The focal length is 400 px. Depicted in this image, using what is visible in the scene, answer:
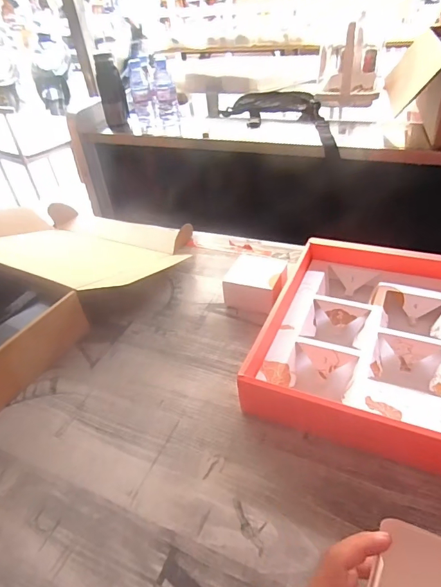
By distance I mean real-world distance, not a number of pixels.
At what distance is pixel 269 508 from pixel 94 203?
136.3cm

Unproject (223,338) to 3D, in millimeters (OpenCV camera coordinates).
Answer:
(5, 71, 639)

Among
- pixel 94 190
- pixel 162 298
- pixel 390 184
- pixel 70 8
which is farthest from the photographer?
pixel 70 8

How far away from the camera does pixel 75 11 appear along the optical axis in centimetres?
228.7

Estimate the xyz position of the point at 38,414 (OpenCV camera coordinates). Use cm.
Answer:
(-24.8, 16.5, 54.8)

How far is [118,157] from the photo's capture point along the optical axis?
1447mm

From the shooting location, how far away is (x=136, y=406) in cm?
55.3

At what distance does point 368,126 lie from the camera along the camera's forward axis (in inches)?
48.94

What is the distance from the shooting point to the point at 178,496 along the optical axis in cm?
44.9

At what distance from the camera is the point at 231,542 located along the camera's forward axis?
40.6 cm

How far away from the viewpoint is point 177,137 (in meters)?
1.251

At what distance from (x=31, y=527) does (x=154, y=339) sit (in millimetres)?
295

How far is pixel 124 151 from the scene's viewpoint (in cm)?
144.0

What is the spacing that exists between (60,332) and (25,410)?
0.124 metres

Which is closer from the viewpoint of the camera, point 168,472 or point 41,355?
point 168,472

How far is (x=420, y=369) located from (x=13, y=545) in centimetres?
52.7

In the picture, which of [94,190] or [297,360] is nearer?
[297,360]

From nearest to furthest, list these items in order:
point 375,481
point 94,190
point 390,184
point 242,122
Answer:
point 375,481, point 390,184, point 242,122, point 94,190

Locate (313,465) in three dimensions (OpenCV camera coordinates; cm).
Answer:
(10.6, 19.8, 46.1)

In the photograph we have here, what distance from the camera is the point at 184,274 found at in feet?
2.592

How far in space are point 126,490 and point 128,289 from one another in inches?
14.74

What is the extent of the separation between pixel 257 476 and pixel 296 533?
71mm

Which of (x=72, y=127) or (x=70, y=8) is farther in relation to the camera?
(x=70, y=8)
